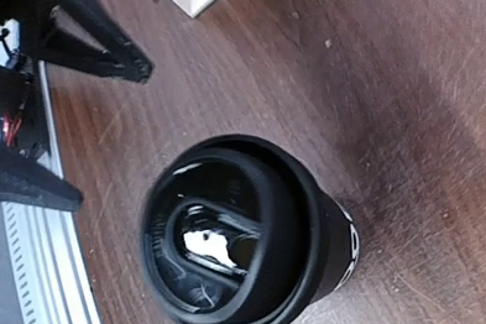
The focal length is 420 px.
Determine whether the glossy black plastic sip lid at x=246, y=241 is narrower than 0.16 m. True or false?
True.
